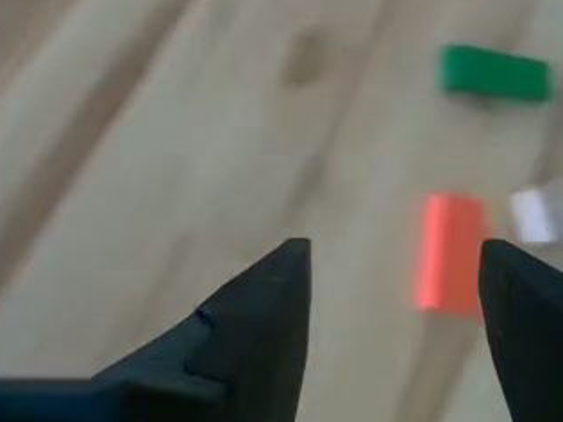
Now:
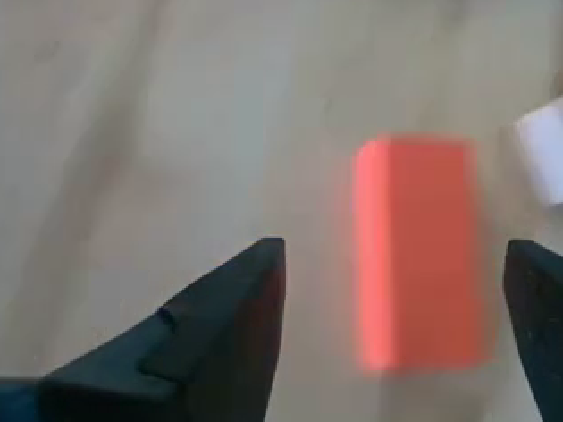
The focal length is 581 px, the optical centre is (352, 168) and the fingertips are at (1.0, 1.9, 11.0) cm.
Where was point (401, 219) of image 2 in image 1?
[447, 235]
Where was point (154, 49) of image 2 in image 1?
[337, 135]
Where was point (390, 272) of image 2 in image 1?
[438, 261]
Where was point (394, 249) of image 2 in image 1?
[441, 250]
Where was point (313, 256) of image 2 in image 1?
[397, 249]
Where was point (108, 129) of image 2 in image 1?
[310, 175]
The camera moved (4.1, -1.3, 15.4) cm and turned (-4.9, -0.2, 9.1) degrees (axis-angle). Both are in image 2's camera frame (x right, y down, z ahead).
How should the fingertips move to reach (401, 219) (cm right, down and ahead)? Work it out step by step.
Match in image 1: (447, 235)
Lens distortion: small
Corrected for the turn = (447, 235) rotated by (4.9, 0.2, -9.1) degrees = (454, 169)
Disparity in x = 454 - 401 = 53 px
Pixels from centre = 454 - 352 = 102 px
Depth = (focal length * move right - pixels from centre * move ahead) / disparity = (581 * 4.1 - 102 * 15.4) / 53 = (2382.1 - 1570.8) / 53 = 811.3 / 53 = 15.3 cm
Right of the camera = (x - centre x) * depth / focal length = (401 - 352) * 15.3 / 581 = 1.3 cm
Down from the camera = (y - centre y) * depth / focal length = (219 - 168) * 15.3 / 581 = 1.3 cm
From the fingertips = (right, down, depth) - fingertips = (1.3, 1.3, 15.3) - (1.0, 1.9, 11.0) = (0.3, -0.6, 4.3) cm
Between the fingers? no
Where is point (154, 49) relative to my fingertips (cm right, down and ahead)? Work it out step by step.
Match in image 1: (337, 135)
Lens distortion: small
Corrected for the turn = (337, 135) rotated by (4.9, 0.2, -9.1) degrees = (330, 88)
Disparity in x = 330 - 154 = 176 px
Pixels from centre = 330 - 352 = -22 px
Depth = (focal length * move right - pixels from centre * move ahead) / disparity = (581 * 4.1 - (-22) * 15.4) / 176 = (2382.1 - (-338.8)) / 176 = 2720.9 / 176 = 15.5 cm
Right of the camera = (x - centre x) * depth / focal length = (154 - 352) * 15.5 / 581 = -5.3 cm
Down from the camera = (y - centre y) * depth / focal length = (49 - 168) * 15.5 / 581 = -3.2 cm
From the fingertips = (right, down, depth) - fingertips = (-5.3, -3.2, 15.5) - (1.0, 1.9, 11.0) = (-6.3, -5.1, 4.5) cm
Between the fingers? no
